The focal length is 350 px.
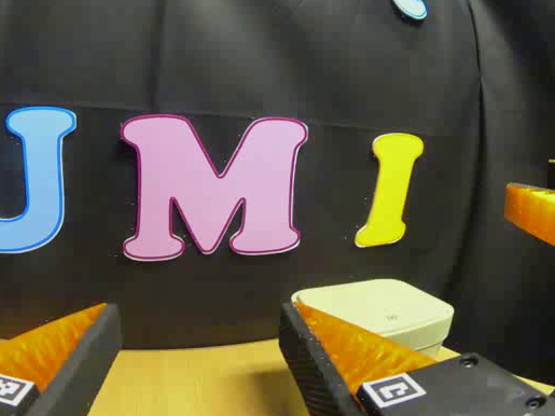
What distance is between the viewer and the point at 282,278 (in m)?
0.73

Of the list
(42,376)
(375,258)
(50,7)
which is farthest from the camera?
(375,258)

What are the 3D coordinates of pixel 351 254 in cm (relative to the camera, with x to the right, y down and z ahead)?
(17.4, 12.5, 78.1)

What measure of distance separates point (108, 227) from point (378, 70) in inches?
27.14

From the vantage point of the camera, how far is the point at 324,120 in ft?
2.25

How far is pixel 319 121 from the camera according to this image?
683 mm

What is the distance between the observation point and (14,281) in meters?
0.52

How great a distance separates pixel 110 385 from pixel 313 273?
50.7 centimetres

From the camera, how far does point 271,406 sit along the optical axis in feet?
1.84

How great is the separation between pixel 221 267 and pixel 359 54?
1.964 ft

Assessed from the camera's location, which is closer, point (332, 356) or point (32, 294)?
point (332, 356)

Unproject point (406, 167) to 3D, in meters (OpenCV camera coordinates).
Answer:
(0.317, -0.097, 0.792)

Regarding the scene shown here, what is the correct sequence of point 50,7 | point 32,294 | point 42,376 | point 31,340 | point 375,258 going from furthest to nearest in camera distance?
point 375,258 → point 32,294 → point 50,7 → point 31,340 → point 42,376

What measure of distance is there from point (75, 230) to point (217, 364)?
0.46 metres

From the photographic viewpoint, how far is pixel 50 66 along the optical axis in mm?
449

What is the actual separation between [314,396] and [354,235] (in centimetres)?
68.1

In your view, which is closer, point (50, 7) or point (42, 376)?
point (42, 376)

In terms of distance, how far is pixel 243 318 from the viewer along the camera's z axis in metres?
0.73

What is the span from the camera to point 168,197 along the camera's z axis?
23.04 inches

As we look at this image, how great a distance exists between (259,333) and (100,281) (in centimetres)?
38.3

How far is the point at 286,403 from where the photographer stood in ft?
1.87

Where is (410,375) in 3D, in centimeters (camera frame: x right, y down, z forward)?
(4.2, 5.6, 8.5)
